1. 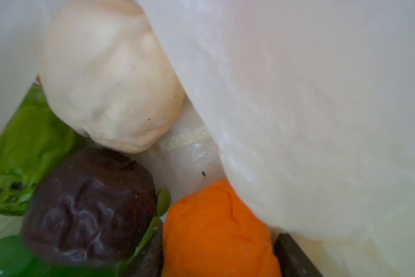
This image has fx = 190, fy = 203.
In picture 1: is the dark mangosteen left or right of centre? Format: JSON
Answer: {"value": "left"}
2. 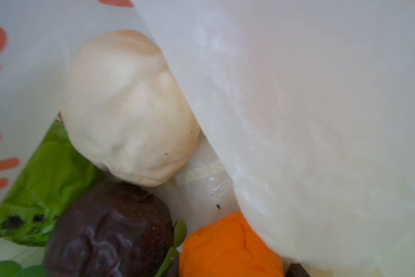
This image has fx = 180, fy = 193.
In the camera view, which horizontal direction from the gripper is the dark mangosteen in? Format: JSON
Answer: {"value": "left"}
